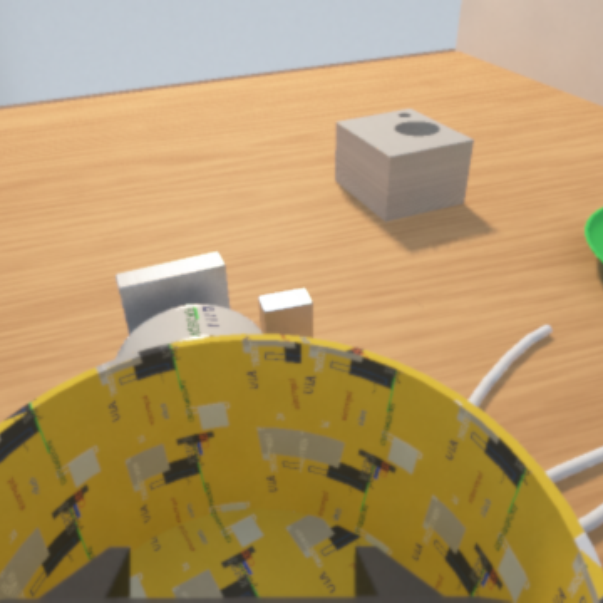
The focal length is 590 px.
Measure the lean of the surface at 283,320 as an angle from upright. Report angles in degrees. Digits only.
0
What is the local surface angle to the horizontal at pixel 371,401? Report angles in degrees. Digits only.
82
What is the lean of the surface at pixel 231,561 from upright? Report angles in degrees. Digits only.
90
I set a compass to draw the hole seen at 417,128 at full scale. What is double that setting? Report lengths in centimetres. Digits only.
4.2
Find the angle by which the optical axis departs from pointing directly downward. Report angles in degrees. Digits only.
55
